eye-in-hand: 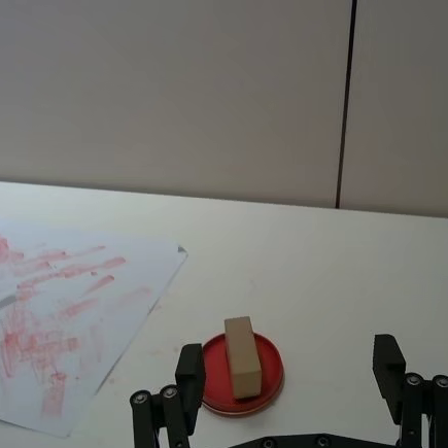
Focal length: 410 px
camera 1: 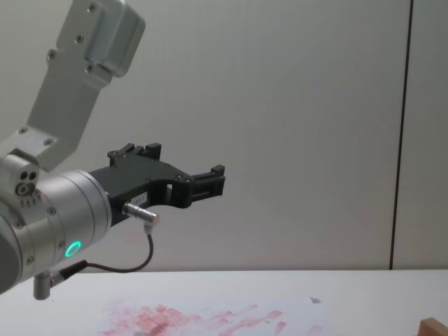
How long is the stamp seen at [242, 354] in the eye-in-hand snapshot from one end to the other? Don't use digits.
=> Five centimetres
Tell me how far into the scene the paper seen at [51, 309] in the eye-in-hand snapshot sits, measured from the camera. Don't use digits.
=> Thirty-five centimetres
